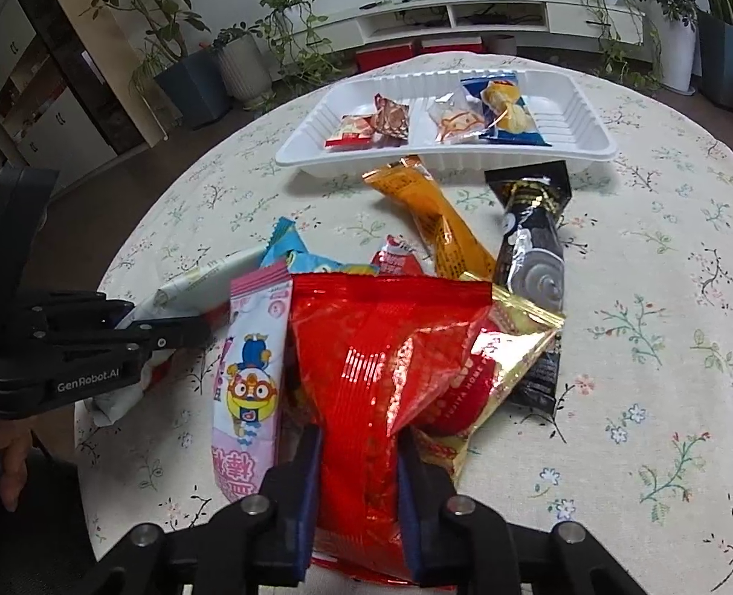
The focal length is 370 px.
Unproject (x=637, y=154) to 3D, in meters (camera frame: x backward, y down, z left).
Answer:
(-0.243, -0.134, -0.236)

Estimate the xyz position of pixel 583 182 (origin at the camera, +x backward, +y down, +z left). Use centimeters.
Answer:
(-23.5, -9.0, -16.1)

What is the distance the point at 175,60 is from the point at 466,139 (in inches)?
101.72

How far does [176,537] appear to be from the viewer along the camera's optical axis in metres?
0.06

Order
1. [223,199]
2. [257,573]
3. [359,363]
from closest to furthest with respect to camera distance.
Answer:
[257,573] < [359,363] < [223,199]

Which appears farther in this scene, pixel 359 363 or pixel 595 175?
pixel 595 175

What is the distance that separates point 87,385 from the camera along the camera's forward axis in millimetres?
131

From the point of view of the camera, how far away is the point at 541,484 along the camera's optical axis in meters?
0.13

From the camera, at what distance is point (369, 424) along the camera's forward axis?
4.11 inches

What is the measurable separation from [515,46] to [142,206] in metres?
2.21

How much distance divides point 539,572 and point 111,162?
3.77 metres

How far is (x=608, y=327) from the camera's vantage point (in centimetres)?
16.3

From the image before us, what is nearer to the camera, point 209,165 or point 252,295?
point 252,295

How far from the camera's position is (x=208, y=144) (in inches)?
75.71

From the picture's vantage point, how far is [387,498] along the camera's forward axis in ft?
0.31

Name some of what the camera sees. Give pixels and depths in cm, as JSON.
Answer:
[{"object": "pink packet", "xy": [248, 382], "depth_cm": 13.5}, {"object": "white packet", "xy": [209, 279], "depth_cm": 20.8}, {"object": "black packet", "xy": [532, 261], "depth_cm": 16.3}, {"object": "white tray", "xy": [590, 128], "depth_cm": 24.5}, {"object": "gold bag", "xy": [511, 340], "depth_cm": 13.2}, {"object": "red foil bag", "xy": [384, 370], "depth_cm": 10.9}]

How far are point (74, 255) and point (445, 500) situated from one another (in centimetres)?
250.1

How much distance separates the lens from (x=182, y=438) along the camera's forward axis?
0.605 ft
